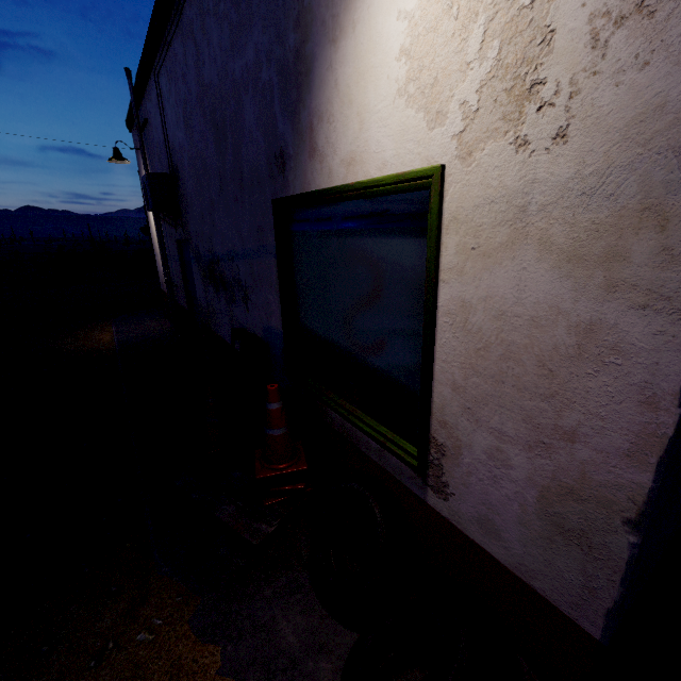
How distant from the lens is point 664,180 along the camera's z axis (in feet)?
2.95

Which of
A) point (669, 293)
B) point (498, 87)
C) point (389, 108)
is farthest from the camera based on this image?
point (389, 108)

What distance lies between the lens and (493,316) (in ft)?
4.55

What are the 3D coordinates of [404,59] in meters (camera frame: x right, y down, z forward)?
(0.28, -1.23, 1.49)

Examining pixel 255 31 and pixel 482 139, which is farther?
pixel 255 31

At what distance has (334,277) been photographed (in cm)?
239

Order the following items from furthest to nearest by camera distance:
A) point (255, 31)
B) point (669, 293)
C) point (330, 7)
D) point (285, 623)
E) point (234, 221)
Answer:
point (234, 221) → point (255, 31) → point (285, 623) → point (330, 7) → point (669, 293)

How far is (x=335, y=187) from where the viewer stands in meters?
2.04

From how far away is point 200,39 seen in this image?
11.3 ft

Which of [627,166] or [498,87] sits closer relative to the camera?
[627,166]

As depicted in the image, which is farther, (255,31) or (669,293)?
(255,31)

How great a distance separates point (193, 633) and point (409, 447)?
1724 millimetres

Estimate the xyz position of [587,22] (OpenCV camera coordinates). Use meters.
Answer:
(0.70, -0.90, 0.96)

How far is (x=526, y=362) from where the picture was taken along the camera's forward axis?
1310 millimetres

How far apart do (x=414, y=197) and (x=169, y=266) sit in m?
7.65

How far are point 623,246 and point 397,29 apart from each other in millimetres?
1328

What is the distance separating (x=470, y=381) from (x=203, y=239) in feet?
14.9

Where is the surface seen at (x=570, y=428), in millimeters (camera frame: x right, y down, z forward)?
(826, 315, 1221)

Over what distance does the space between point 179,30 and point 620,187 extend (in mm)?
5099

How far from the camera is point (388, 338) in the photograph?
2.04 m

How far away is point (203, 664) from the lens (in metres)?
1.90

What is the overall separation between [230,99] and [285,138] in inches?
46.9

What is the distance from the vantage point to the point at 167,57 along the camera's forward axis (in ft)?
15.0
